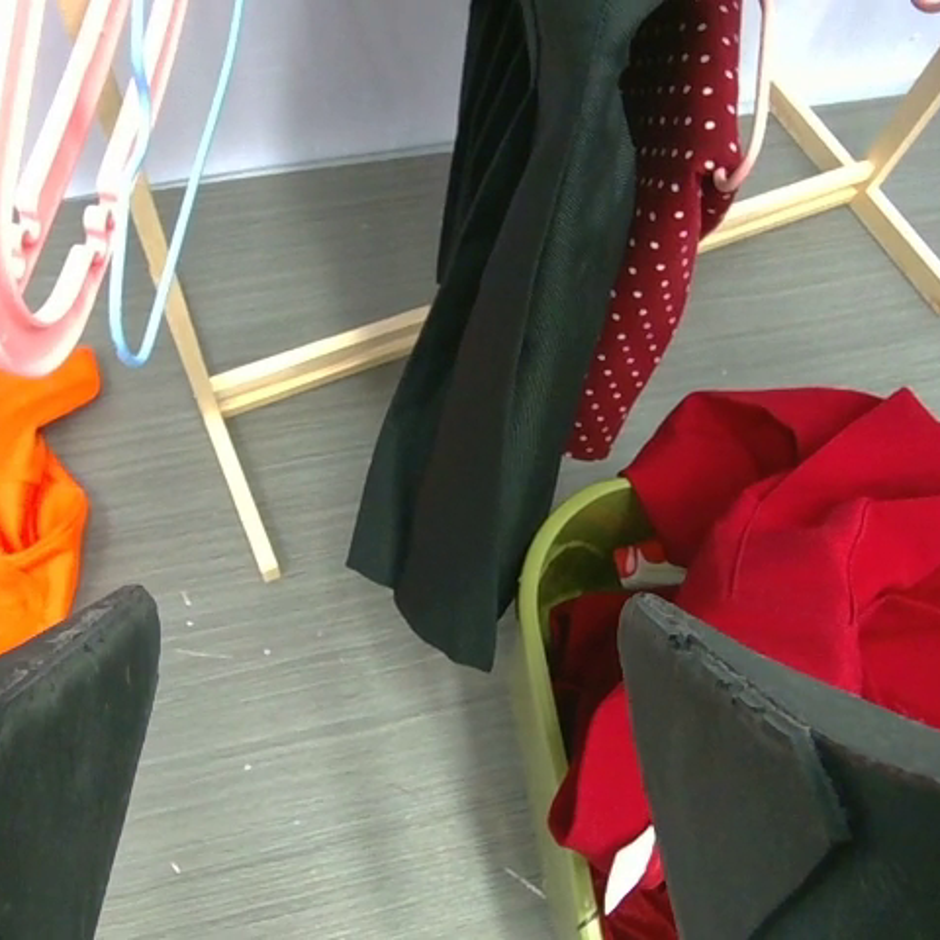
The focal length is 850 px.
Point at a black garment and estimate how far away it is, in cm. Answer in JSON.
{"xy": [537, 220], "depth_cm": 26.7}
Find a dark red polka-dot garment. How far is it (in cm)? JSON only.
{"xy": [686, 44], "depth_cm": 33.0}
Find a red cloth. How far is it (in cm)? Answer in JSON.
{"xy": [854, 517], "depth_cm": 34.4}
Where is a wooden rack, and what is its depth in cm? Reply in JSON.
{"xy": [259, 382], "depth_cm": 61.8}
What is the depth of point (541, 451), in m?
0.356
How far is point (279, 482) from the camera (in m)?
0.615
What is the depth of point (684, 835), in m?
0.115
